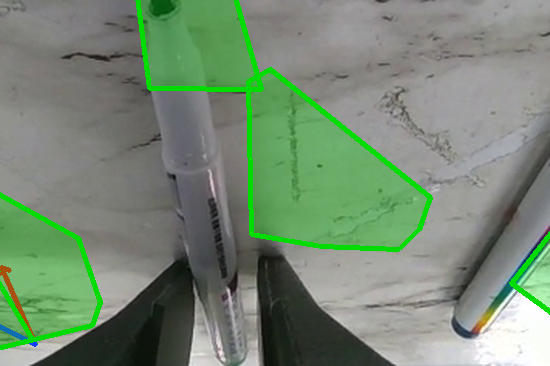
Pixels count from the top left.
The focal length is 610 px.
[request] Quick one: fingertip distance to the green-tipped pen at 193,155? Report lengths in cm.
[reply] 5.4
